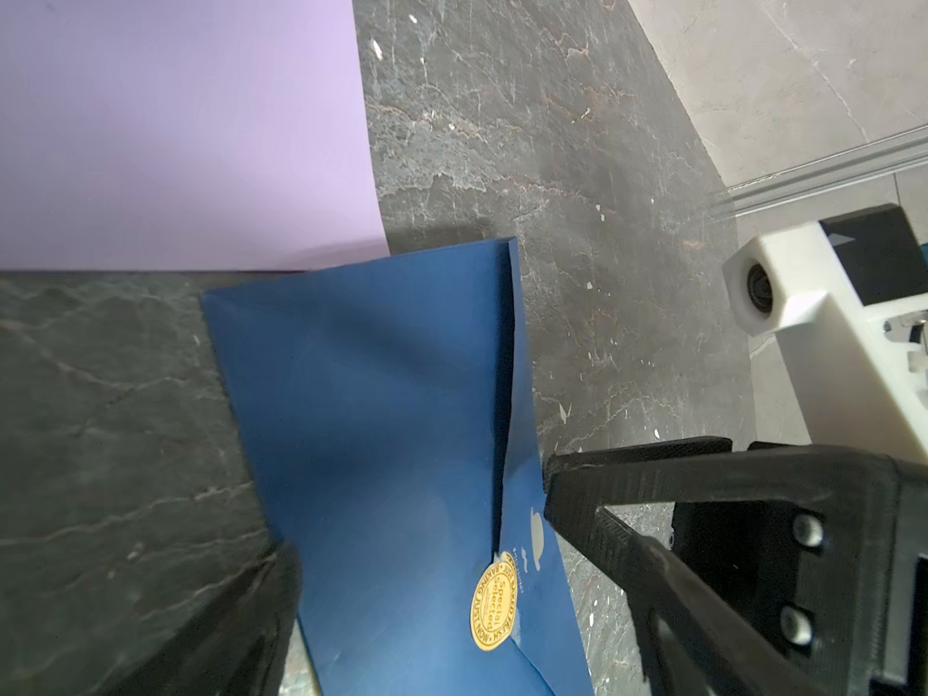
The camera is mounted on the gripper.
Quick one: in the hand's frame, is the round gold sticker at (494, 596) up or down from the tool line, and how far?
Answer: down: 55 mm
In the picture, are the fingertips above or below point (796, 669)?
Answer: above
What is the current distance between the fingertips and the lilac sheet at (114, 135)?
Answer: 115 mm
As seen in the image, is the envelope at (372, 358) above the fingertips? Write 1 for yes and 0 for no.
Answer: 1
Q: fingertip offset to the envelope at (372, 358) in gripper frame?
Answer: left: 27 mm / up: 31 mm / forward: 40 mm
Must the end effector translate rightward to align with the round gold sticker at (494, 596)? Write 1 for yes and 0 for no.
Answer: 1
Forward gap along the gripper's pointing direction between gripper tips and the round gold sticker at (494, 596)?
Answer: 28 mm
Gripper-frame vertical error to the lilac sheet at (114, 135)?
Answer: up: 86 mm
